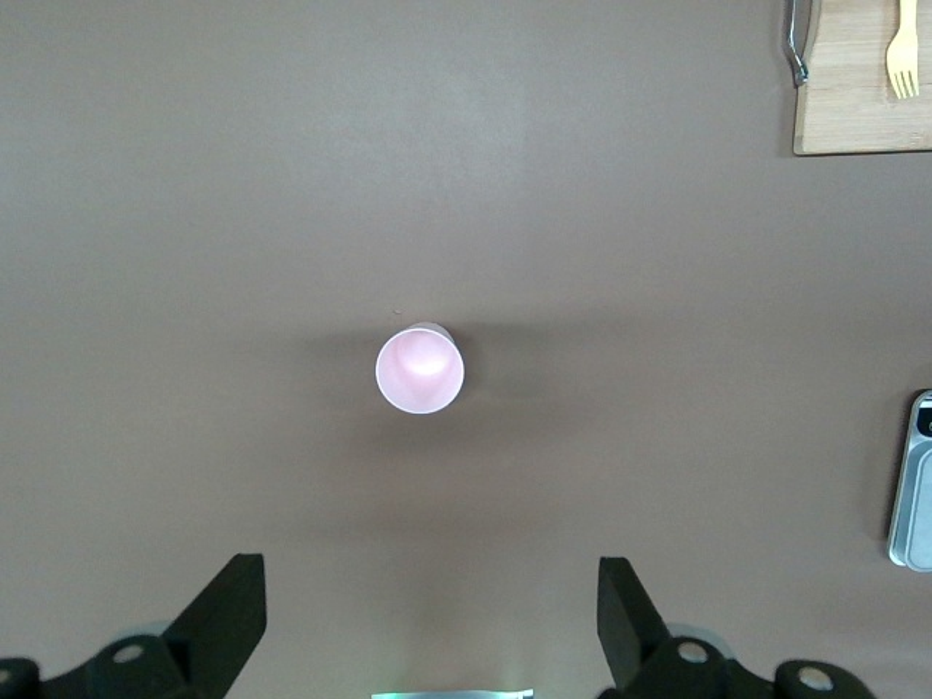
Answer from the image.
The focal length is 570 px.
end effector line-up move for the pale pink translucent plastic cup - Left by 41 mm; up by 19 mm
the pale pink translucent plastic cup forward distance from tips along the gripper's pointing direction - 392 mm
